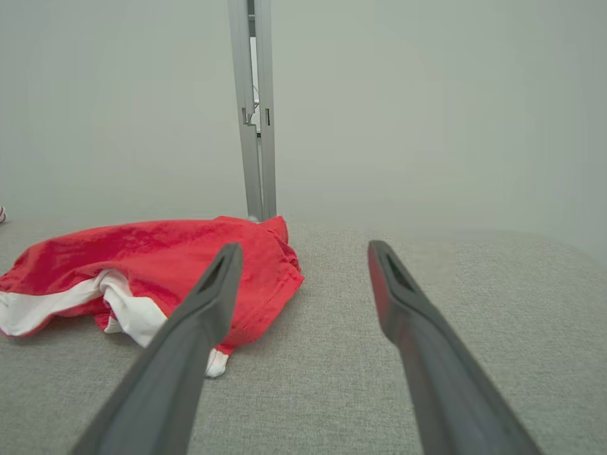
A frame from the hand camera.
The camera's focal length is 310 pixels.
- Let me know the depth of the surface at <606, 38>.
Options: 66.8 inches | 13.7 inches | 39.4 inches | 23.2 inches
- 23.2 inches
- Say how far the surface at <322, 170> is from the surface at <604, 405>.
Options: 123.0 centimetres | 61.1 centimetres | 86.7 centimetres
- 61.1 centimetres
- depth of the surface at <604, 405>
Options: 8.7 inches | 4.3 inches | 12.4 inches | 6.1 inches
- 8.7 inches
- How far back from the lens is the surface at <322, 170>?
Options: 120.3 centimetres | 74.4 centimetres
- 74.4 centimetres
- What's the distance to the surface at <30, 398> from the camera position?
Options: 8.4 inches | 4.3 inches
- 8.4 inches
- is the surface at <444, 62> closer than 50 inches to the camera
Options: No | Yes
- Yes
